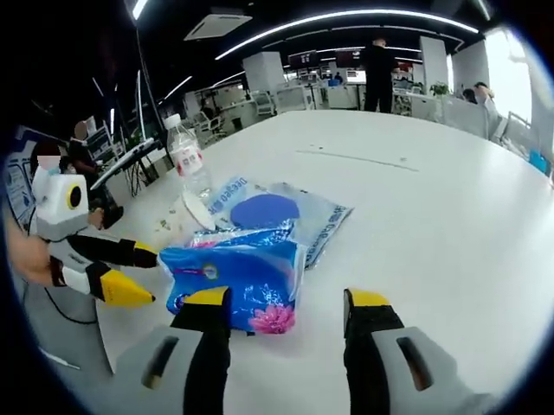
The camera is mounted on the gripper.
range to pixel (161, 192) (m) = 0.4
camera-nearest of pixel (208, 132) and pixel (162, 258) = pixel (162, 258)
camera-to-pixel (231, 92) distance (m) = 4.4
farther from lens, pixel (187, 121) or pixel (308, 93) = pixel (187, 121)
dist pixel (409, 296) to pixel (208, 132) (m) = 5.1
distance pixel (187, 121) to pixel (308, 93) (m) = 3.8
